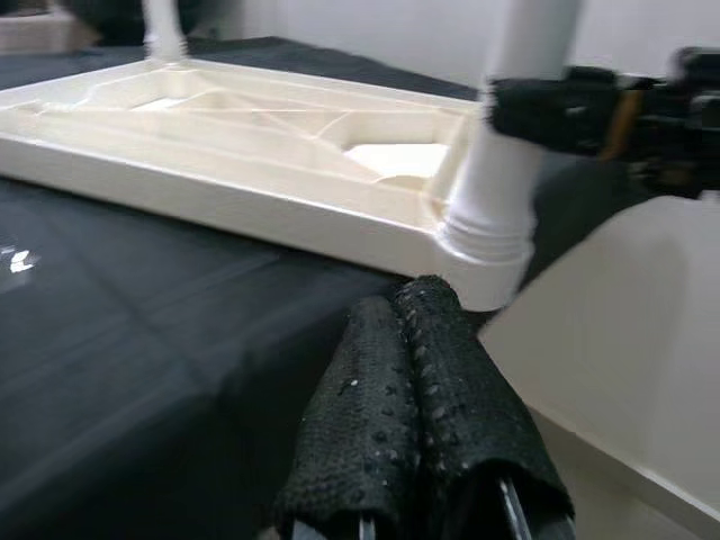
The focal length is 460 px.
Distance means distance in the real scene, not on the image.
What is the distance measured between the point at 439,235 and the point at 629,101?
13.0 centimetres

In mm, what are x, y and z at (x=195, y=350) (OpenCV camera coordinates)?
(-101, 49, 279)

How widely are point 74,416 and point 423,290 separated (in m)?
0.23

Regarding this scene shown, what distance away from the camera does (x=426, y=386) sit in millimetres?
64

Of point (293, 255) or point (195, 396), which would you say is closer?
point (195, 396)

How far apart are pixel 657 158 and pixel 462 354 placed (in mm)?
242

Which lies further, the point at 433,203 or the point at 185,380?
the point at 433,203

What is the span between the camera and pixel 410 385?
0.07m

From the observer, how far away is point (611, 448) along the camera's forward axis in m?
0.91

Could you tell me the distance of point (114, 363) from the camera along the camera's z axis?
0.874ft

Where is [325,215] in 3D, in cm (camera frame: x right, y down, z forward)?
(-2.6, -3.9, 32.9)

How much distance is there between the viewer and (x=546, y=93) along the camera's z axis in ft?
0.77

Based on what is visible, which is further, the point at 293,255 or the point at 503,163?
the point at 293,255

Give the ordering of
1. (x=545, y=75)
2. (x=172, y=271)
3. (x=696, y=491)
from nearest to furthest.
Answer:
1. (x=545, y=75)
2. (x=172, y=271)
3. (x=696, y=491)

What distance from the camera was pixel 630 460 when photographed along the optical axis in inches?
35.07

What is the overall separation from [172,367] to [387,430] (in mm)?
240

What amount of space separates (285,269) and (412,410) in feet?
0.95

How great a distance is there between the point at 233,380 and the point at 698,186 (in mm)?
276

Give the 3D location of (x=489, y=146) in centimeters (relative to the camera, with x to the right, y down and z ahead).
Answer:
(7.7, -7.4, 27.6)

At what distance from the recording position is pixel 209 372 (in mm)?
265

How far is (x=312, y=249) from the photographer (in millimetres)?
349

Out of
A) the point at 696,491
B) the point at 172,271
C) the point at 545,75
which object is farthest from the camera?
the point at 696,491

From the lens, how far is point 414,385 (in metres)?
0.07
